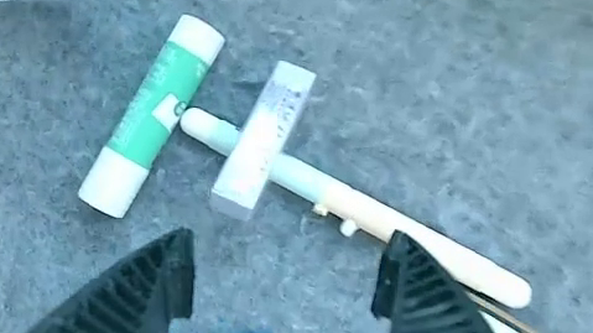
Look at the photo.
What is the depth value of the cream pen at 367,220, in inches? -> around 8.0 in
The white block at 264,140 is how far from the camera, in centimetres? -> around 19.1 cm
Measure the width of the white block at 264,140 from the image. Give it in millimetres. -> around 15 mm
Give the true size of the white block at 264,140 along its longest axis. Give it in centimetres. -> around 6.1 cm
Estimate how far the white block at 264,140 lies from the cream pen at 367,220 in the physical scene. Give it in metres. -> around 0.049 m
